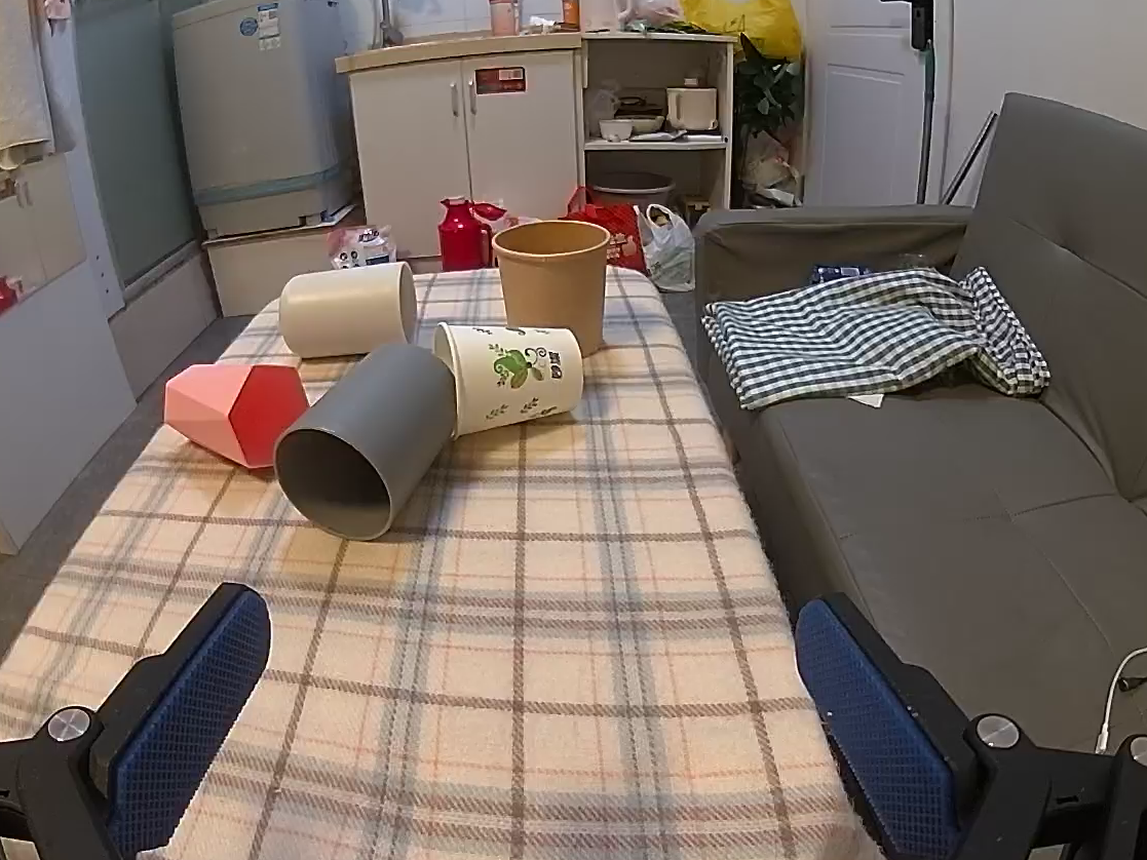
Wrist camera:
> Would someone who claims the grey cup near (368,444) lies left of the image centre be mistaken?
no
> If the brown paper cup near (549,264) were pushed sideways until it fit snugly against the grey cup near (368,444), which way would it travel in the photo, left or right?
left
